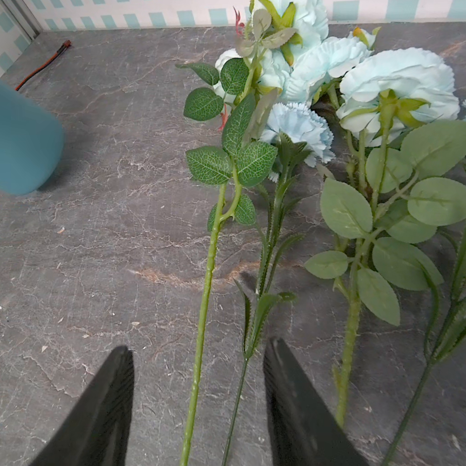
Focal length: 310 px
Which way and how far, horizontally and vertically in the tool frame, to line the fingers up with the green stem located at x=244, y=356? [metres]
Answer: 0.032 m right and 0.090 m down
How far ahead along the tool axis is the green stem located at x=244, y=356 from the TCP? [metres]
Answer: around 0.073 m
